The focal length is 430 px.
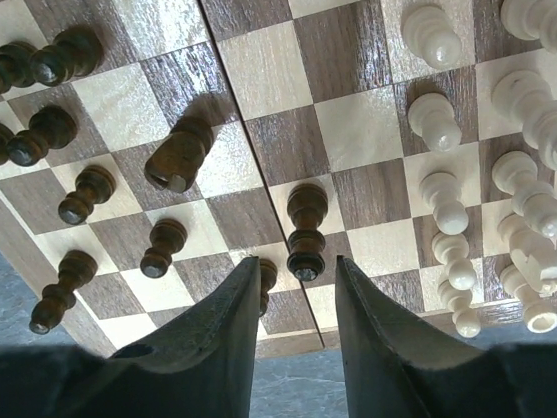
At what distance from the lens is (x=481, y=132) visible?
16.3 cm

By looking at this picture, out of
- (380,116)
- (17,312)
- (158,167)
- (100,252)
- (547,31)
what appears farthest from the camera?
(17,312)

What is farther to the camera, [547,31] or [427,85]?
[427,85]

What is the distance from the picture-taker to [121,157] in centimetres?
18.4

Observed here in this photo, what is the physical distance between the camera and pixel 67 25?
0.156 m

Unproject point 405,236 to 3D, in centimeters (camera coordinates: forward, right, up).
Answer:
(19.4, 5.8, -1.3)

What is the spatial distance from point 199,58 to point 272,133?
38 mm

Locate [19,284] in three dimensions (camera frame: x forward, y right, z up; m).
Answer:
(0.271, -0.158, -0.046)

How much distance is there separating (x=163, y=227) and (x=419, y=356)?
0.497 feet

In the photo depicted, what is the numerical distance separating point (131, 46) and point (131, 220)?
0.260ft

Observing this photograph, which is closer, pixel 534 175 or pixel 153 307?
pixel 534 175

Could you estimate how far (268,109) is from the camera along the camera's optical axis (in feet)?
0.544

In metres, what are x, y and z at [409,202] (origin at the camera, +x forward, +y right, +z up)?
(0.184, 0.057, 0.003)

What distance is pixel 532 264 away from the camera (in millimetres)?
161

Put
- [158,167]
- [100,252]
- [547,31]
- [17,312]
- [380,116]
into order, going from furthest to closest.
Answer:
[17,312], [100,252], [380,116], [158,167], [547,31]

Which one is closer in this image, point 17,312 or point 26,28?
point 26,28

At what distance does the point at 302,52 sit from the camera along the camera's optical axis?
0.153 metres

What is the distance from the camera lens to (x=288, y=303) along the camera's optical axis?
224 millimetres

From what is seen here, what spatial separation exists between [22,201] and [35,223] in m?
0.013

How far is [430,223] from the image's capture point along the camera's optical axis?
189 mm

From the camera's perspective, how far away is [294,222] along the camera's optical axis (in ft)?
0.567

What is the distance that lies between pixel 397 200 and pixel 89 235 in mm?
145

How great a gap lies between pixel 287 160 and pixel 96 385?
14.4cm
